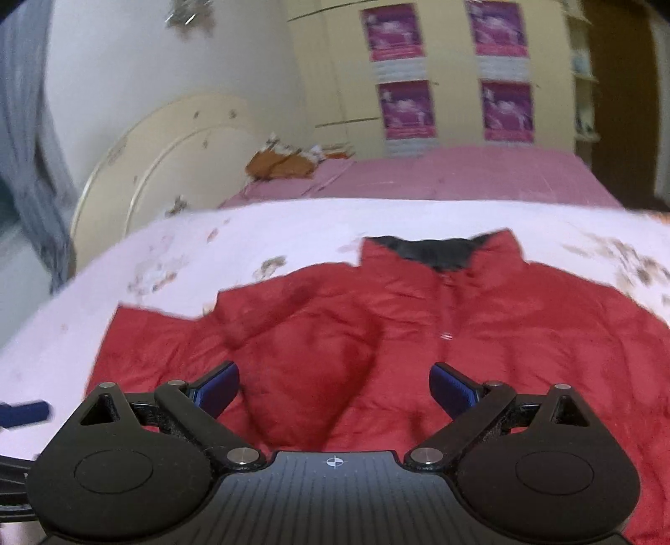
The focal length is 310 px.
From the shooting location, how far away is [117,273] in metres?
0.541

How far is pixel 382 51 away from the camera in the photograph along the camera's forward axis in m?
1.768

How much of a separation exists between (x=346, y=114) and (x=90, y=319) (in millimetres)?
2324

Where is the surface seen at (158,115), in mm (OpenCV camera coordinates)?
(-775, -764, 1050)

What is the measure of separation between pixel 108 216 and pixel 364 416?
1205mm

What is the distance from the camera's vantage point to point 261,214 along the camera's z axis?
1.901 feet

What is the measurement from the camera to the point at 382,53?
1.773m

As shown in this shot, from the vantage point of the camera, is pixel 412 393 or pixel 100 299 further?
pixel 100 299

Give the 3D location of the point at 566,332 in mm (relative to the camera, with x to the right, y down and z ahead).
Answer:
(202, 36, 216)

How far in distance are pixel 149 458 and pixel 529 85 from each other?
2.523 m

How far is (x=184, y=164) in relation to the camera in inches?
48.89

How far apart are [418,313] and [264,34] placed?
2303 millimetres

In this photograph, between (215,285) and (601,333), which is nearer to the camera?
(601,333)

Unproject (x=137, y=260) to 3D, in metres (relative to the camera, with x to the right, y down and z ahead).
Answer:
(-0.416, -0.062, 0.561)

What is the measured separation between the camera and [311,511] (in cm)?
4.3

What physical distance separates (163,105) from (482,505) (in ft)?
5.112

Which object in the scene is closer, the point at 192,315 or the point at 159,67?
the point at 192,315

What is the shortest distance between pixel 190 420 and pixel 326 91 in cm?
258.2

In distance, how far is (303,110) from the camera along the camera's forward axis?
2156mm

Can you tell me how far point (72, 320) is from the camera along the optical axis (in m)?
0.428

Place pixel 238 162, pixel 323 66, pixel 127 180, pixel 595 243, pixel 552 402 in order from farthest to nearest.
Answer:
pixel 323 66, pixel 238 162, pixel 127 180, pixel 595 243, pixel 552 402

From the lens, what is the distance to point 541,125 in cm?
166.9

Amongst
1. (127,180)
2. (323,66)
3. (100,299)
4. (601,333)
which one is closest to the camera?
(601,333)
